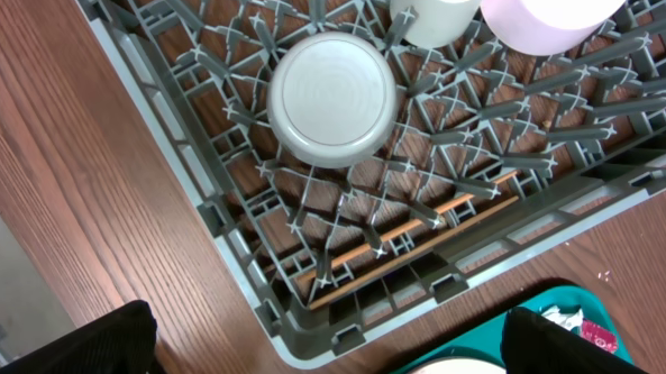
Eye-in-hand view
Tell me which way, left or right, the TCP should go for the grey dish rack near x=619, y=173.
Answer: right
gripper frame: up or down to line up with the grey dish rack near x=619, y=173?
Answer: down
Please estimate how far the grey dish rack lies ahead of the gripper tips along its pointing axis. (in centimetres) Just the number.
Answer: 23.6
